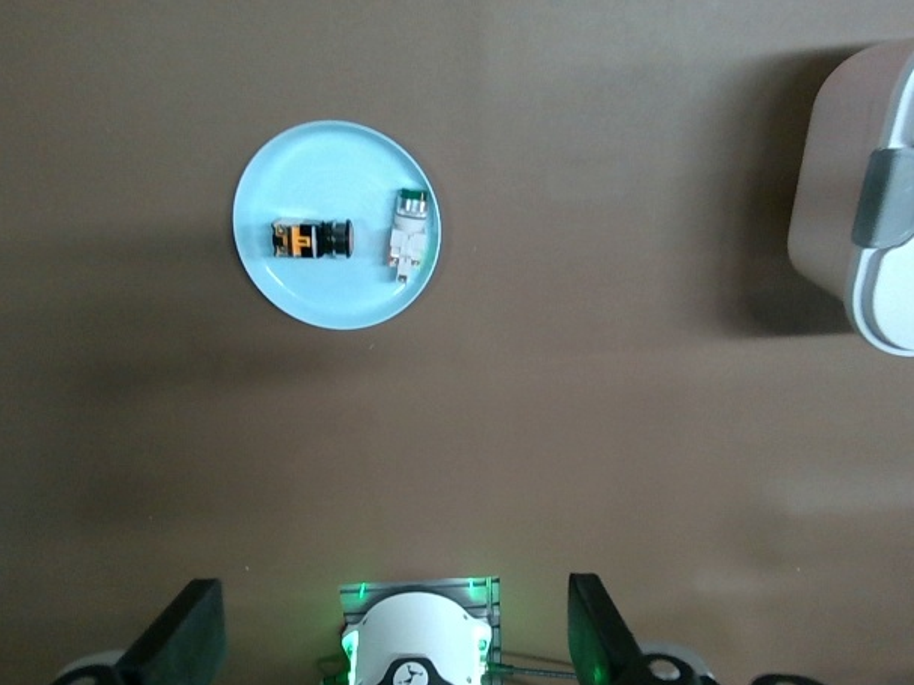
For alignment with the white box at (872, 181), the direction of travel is right.
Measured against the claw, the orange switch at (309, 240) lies left.
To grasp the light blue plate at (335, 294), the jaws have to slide left.
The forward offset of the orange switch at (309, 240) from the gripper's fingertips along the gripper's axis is 35.5 cm.
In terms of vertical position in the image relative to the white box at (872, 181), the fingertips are further down.
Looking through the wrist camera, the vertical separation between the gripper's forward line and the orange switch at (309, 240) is 14.2 cm up.
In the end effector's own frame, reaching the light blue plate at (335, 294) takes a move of 8.8 cm left, 9.7 cm up and 40.5 cm forward.
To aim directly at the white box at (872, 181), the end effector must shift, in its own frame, up.
